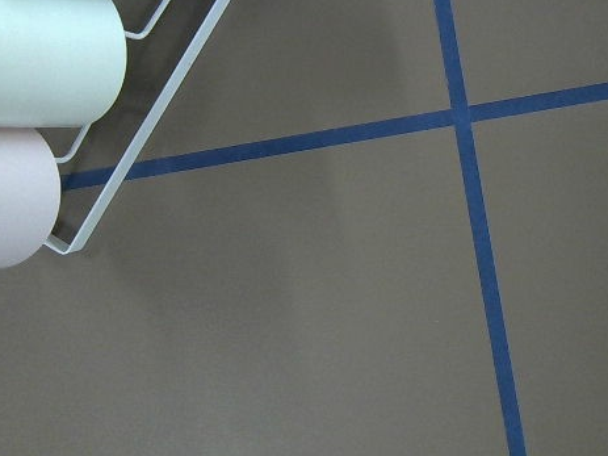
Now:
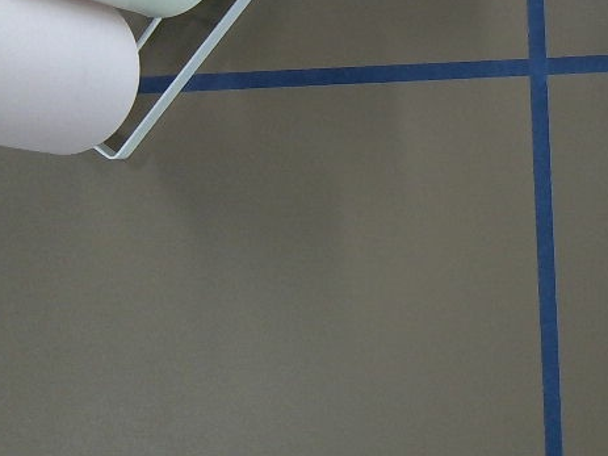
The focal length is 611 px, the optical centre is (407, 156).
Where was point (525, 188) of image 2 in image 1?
[463, 235]
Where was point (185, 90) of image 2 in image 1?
[128, 178]
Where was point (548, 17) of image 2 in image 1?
[464, 66]
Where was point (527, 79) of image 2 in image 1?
[452, 129]
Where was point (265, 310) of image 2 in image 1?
[228, 381]
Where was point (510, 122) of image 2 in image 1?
[440, 173]
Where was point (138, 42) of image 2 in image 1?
[77, 139]
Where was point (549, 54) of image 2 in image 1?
[470, 102]
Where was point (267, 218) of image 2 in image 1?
[218, 292]
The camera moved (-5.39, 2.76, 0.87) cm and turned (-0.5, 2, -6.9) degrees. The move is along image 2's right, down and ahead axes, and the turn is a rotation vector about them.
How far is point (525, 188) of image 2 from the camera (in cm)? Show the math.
In image 1: (463, 235)
Lens distortion: small
Corrected for the turn = (463, 235) rotated by (0.5, -2, 6.9) degrees = (432, 234)
Disparity in x = 432 - 525 = -93 px
Pixels from centre = 432 - 407 = 25 px
Depth = (focal length * move right - pixels from centre * move ahead) / disparity = (611 * (-5.39) - 25 * 0.87) / (-93) = (-3293.29 - 21.75) / (-93) = -3315.04 / (-93) = 35.6 cm
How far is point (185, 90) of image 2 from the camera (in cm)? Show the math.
In image 1: (128, 178)
Lens distortion: small
Corrected for the turn = (128, 178) rotated by (0.5, -2, 6.9) degrees = (102, 137)
Disparity in x = 102 - 185 = -83 px
Pixels from centre = 102 - 407 = -305 px
Depth = (focal length * move right - pixels from centre * move ahead) / disparity = (611 * (-5.39) - (-305) * 0.87) / (-83) = (-3293.29 - (-265.35)) / (-83) = -3027.94 / (-83) = 36.5 cm
